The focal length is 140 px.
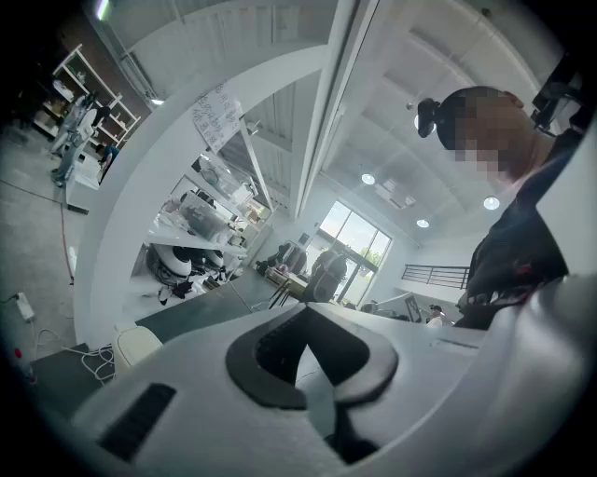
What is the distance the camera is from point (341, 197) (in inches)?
243.13

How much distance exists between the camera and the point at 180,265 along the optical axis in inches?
35.38

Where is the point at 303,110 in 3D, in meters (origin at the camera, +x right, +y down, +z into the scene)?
(0.023, -1.413, 1.239)

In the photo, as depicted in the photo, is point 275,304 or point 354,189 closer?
point 275,304

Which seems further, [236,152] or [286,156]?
[286,156]

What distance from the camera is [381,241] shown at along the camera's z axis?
6.211 meters

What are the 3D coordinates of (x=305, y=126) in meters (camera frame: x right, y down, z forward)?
(0.049, -1.371, 1.458)

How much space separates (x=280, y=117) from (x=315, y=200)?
4.301 m

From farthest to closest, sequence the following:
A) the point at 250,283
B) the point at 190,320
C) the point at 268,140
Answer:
the point at 250,283
the point at 268,140
the point at 190,320

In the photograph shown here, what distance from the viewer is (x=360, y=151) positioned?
14.040 ft

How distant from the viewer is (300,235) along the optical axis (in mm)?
5753

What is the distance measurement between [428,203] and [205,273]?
6.774 m

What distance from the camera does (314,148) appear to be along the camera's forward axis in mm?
2172

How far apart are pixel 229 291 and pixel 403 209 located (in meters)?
6.815

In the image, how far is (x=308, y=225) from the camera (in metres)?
5.824

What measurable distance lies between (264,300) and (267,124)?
3.370 metres

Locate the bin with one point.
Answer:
(133, 346)

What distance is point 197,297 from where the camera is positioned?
136.3 cm
